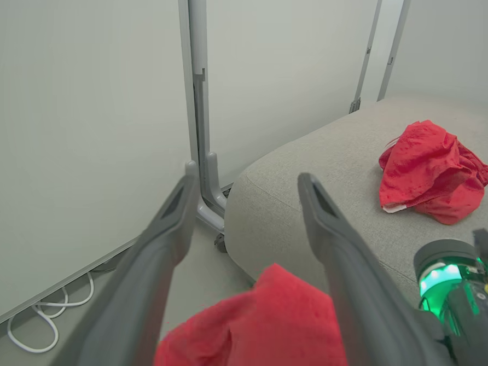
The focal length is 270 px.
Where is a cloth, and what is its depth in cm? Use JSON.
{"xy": [437, 177], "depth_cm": 40.0}
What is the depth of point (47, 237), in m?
0.561
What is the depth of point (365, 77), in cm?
148.5
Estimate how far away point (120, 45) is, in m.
0.535
